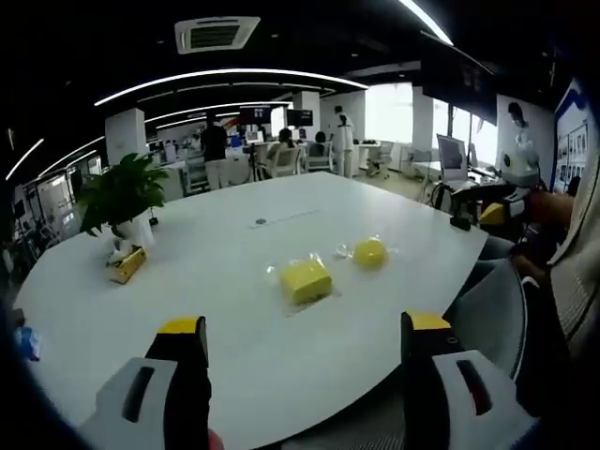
Q: How far away from the viewer does the surface at (366, 164) sit?
(a) 1415.9 centimetres
(b) 815.4 centimetres
(c) 469.5 centimetres
A: (c)
Q: How far away from the viewer does the surface at (325, 160) sit?
(a) 587.2 centimetres
(b) 341.2 centimetres
A: (b)
Q: How far away from the viewer does the surface at (217, 339) sit?
(a) 49.7 centimetres
(b) 88.6 centimetres
(c) 15.7 centimetres
(d) 27.9 centimetres
A: (d)
